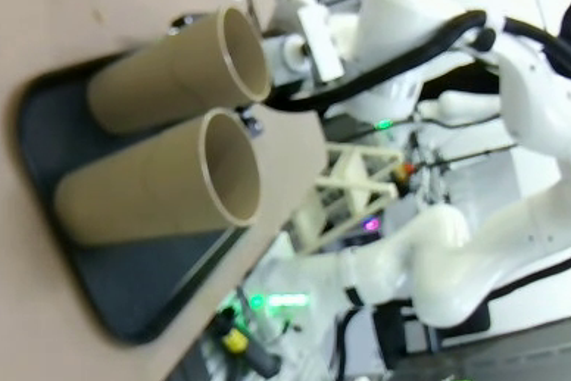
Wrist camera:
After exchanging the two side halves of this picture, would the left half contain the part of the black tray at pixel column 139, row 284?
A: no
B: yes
A
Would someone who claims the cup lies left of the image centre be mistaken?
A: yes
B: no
B
